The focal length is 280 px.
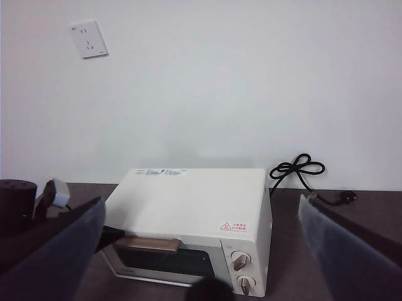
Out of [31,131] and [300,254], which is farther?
[31,131]

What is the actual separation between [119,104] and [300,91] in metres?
0.502

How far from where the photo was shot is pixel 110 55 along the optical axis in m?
0.745

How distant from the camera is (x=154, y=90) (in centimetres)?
77.7

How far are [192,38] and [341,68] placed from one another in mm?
347

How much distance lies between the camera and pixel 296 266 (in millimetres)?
649

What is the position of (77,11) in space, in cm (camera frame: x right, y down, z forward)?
(-31.5, -33.9, 69.7)

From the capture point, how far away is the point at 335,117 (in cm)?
70.9

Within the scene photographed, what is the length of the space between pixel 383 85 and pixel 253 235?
457mm

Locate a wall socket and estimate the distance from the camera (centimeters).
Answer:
(89, 40), 73.1 centimeters

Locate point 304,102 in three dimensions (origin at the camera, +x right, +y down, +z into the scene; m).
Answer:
(0.243, -0.117, 0.703)

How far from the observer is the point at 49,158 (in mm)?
1029

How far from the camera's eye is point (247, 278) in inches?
21.54

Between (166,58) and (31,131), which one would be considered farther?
(31,131)

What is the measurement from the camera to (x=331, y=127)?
2.381ft

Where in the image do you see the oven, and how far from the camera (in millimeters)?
(201, 219), 545 millimeters

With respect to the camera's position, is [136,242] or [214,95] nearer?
[136,242]

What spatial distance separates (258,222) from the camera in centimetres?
51.9

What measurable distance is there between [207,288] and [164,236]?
0.120m
